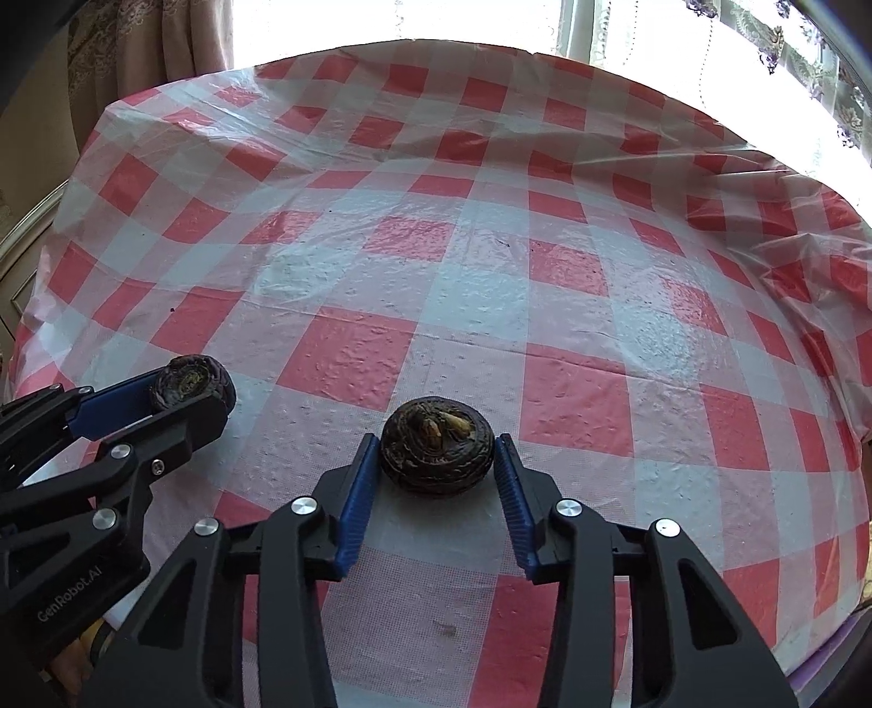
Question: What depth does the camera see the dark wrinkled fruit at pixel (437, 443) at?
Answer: approx. 10.9 centimeters

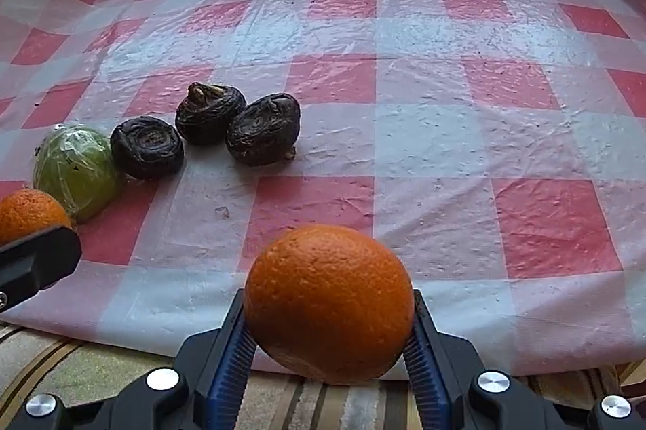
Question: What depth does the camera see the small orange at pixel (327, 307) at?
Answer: approx. 8.9 centimeters

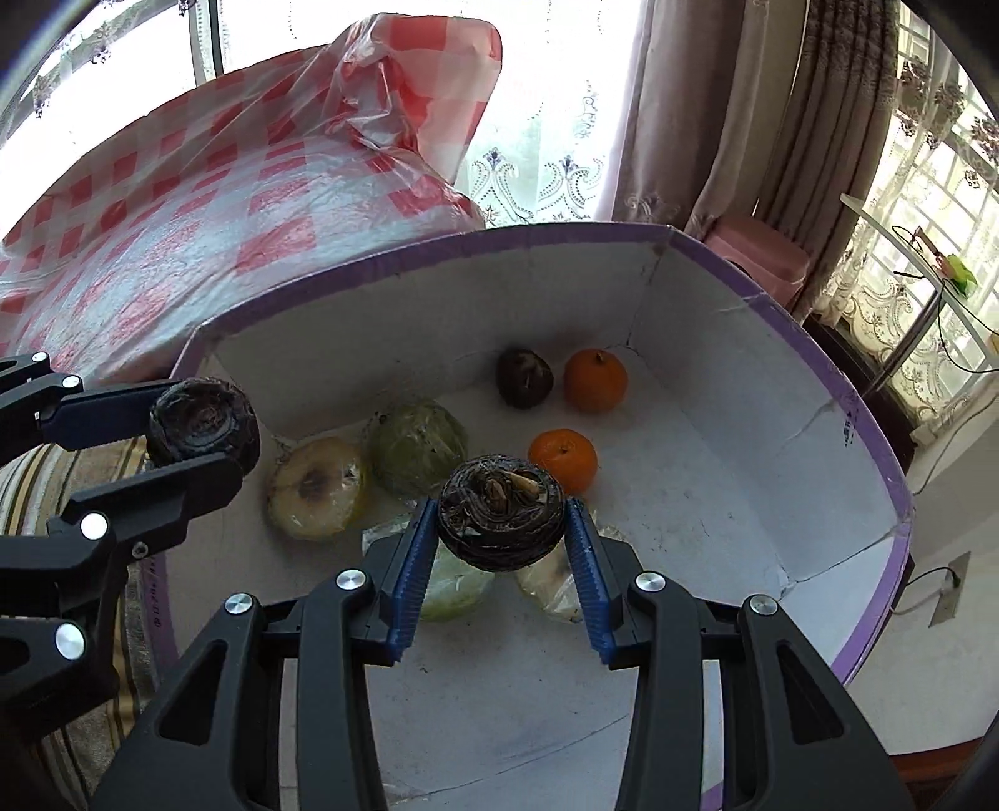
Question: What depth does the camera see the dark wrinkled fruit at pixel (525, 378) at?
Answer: approx. 25.3 centimeters

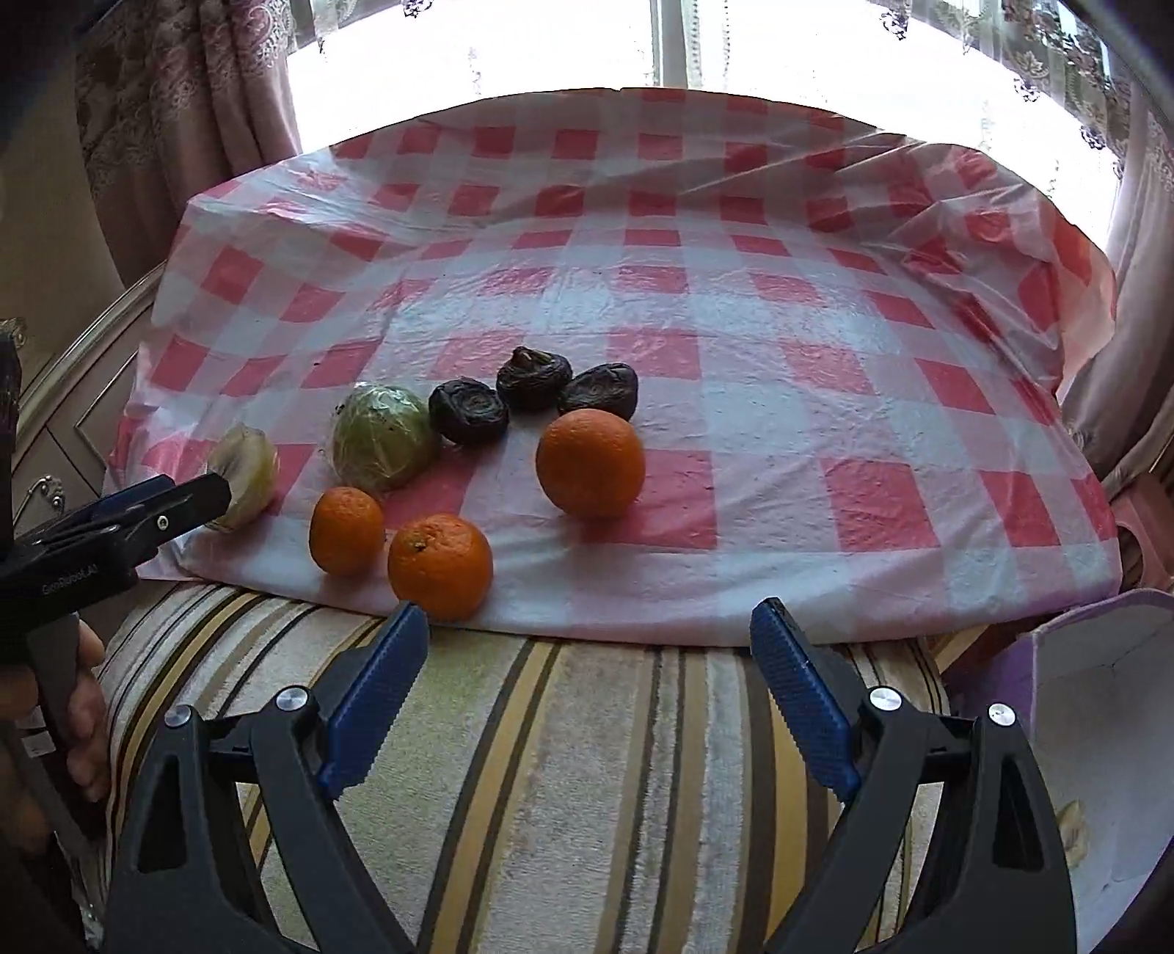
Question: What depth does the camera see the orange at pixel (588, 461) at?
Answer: approx. 16.7 centimeters

